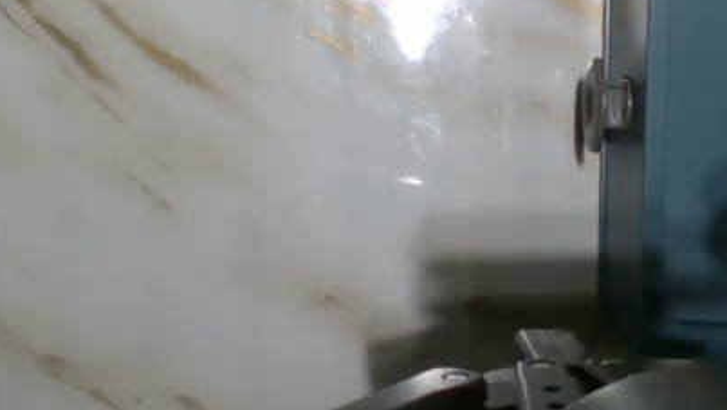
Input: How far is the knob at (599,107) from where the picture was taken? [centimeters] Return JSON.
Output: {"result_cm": 33.6}
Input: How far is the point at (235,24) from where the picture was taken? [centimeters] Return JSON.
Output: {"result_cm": 39.6}
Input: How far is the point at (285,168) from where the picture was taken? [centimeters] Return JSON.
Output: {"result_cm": 40.2}
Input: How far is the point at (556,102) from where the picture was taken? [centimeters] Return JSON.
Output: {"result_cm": 39.0}
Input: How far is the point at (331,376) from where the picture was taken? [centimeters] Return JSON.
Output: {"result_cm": 40.9}
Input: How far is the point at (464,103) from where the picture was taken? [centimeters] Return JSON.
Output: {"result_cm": 39.3}
